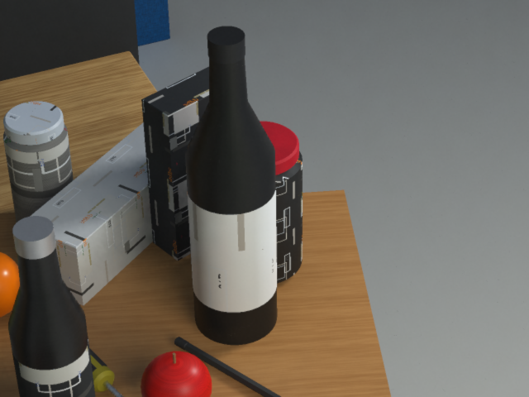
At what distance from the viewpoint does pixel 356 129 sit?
2925 mm

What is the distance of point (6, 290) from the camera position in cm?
126.9

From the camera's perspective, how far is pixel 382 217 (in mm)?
2691

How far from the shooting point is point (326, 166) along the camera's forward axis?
9.264 feet

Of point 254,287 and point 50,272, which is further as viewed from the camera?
point 254,287

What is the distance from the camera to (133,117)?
61.43 inches

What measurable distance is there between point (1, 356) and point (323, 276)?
0.310 m

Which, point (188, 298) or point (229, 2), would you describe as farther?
point (229, 2)

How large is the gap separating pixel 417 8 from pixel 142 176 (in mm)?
2062

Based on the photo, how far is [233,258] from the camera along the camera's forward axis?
1.205 m

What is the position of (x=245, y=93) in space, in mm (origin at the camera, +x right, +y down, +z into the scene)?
(-16, -85, 1140)

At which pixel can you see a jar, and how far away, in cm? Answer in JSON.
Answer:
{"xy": [35, 155], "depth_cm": 132.3}

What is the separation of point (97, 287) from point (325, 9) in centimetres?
208.4

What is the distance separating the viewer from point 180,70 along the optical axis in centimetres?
311.3

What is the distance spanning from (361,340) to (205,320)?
14.2 cm

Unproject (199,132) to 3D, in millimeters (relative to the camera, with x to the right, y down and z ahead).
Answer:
(-54, -54, 1160)

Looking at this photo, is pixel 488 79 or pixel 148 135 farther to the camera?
pixel 488 79

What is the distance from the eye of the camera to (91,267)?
1.302m
